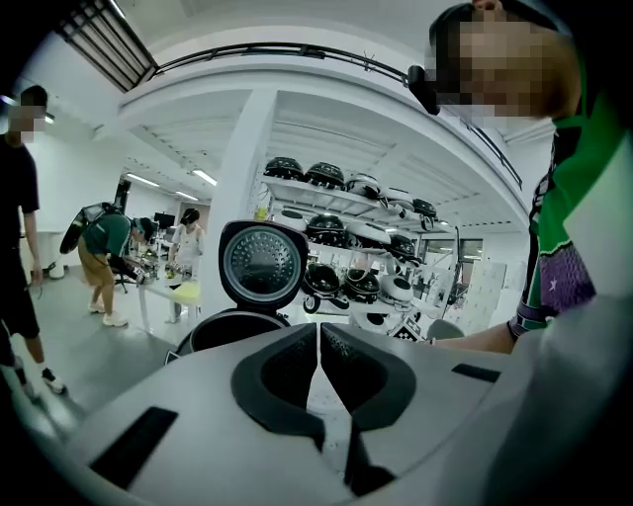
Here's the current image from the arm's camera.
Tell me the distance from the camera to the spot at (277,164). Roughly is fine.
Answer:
The spot at (277,164) has a depth from the camera of 97 cm.
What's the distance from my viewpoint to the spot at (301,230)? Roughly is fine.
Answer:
From the viewpoint of this photo, the spot at (301,230) is 113 cm away.
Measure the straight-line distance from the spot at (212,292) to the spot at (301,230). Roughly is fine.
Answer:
The Euclidean distance from the spot at (212,292) to the spot at (301,230) measures 79 cm.
